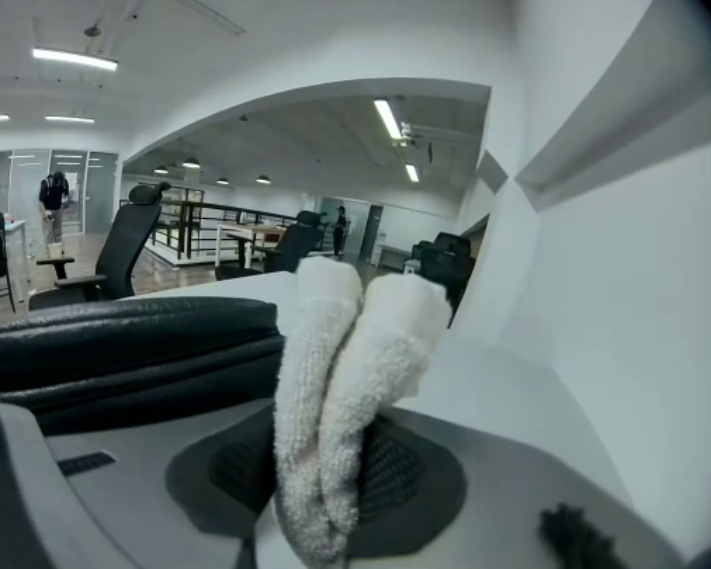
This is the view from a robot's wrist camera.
| depth to the cloth seen at [349, 356] | 7cm |
| the spot at pixel [395, 167] depth value | 482cm |
| farther from viewpoint the spot at pixel [489, 181] vs the spot at pixel [360, 374] | the spot at pixel [489, 181] |
| the spot at pixel [422, 131] camera depth | 295cm |
| the spot at pixel [263, 358] camera depth | 12cm |
